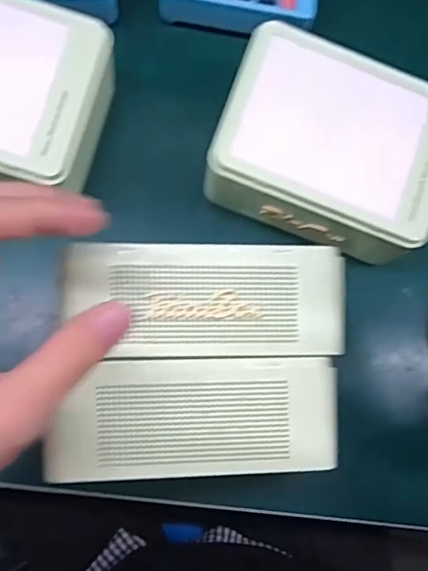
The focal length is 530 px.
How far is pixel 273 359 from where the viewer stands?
0.808 feet

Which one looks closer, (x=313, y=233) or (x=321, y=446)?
(x=321, y=446)

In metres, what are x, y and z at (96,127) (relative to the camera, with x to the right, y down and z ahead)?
(-0.079, -0.104, 0.369)

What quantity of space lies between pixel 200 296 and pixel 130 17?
242 millimetres

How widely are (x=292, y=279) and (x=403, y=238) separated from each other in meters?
0.106

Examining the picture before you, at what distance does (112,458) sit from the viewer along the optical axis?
9.07 inches

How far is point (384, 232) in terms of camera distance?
0.324 m

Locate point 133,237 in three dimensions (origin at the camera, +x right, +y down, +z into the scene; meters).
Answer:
(-0.056, -0.031, 0.368)

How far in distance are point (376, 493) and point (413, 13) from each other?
39.6 cm

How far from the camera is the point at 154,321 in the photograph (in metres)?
0.244

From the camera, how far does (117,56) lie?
1.262 feet

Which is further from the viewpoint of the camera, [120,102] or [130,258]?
[120,102]

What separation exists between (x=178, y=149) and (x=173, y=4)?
0.094 m

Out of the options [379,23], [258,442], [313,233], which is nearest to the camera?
[258,442]

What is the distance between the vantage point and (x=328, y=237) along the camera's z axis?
1.143ft

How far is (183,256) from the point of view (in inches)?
10.01

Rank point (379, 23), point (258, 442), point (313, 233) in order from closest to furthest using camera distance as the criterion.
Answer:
point (258, 442), point (313, 233), point (379, 23)

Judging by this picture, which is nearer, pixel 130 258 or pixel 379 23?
pixel 130 258

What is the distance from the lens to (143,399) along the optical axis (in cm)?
23.9

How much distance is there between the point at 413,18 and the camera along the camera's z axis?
0.478 meters

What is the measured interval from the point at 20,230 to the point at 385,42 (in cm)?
42.8

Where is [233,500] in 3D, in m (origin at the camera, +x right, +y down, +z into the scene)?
(0.013, 0.136, 0.319)

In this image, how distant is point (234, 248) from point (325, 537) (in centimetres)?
34.7
